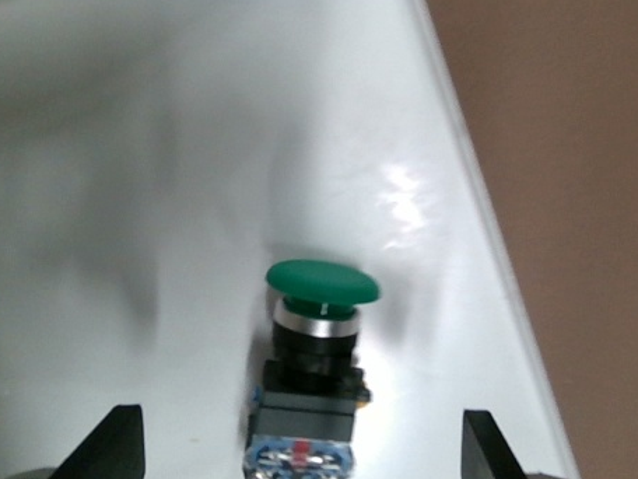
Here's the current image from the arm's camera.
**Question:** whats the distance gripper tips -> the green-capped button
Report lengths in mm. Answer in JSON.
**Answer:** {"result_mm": 51}

